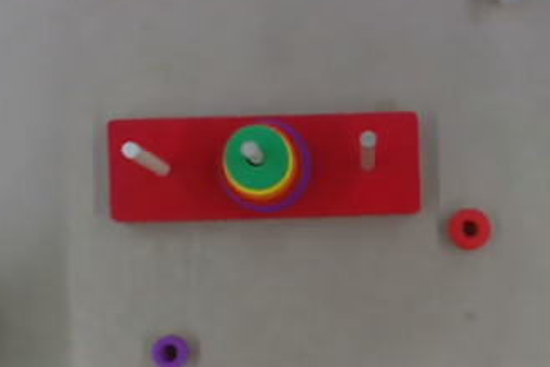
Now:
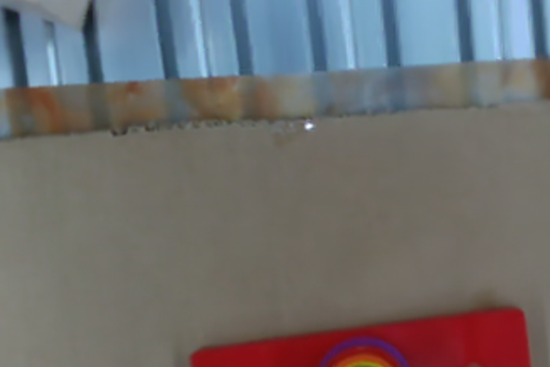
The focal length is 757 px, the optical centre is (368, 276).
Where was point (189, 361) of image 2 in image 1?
[105, 129]
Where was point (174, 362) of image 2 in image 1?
[92, 133]
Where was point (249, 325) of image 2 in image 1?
[167, 108]
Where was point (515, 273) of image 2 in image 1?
[414, 86]
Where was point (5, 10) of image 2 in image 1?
out of view
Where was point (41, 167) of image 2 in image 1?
out of view
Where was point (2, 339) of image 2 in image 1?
out of view
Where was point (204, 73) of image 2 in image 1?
out of view
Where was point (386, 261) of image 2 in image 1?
[298, 63]
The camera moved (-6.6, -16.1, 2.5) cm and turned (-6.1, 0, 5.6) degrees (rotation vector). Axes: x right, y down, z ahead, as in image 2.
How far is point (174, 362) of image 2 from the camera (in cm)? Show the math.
Match in image 1: (92, 133)
Lens distortion: small
With the camera's turn undone = (92, 133) rotated by (6.1, 0, -5.6) degrees = (68, 76)
Shift in y = 76 - 362 = -286 px
Pixels from centre = 76 - 276 = -200 px
Depth = (focal length × move down - pixels from centre × move ahead) / shift = (757 × (-16.1) - (-200) × 2.5) / (-286) = (-12187.7 - (-500)) / (-286) = -11687.7 / (-286) = 40.9 cm
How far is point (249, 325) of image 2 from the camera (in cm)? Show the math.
Match in image 1: (167, 108)
Lens distortion: small
With the camera's turn undone = (167, 108) rotated by (6.1, 0, -5.6) degrees = (141, 43)
Shift in y = 43 - 325 = -282 px
Pixels from centre = 43 - 276 = -233 px
Depth = (focal length × move down - pixels from centre × move ahead) / shift = (757 × (-16.1) - (-233) × 2.5) / (-282) = (-12187.7 - (-582.5)) / (-282) = -11605.2 / (-282) = 41.2 cm
